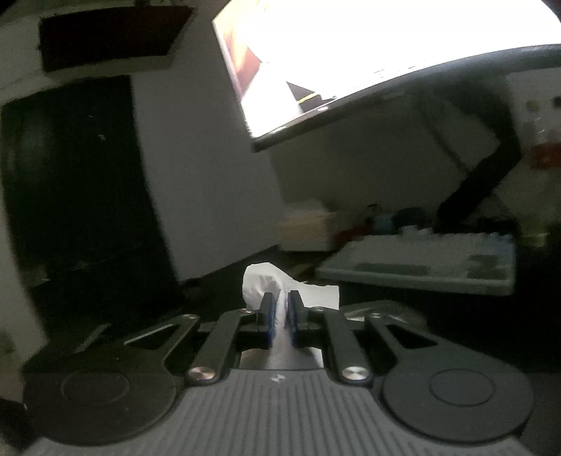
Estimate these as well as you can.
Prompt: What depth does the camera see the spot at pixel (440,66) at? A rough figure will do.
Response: 22 centimetres.

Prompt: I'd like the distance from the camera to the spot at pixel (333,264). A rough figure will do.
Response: 44 centimetres.

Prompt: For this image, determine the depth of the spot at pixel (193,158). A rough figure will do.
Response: 120 centimetres.

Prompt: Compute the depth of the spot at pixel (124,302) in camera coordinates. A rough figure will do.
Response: 111 centimetres.

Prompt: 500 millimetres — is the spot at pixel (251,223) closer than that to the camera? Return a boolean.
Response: False

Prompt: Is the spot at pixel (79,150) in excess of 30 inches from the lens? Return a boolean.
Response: True

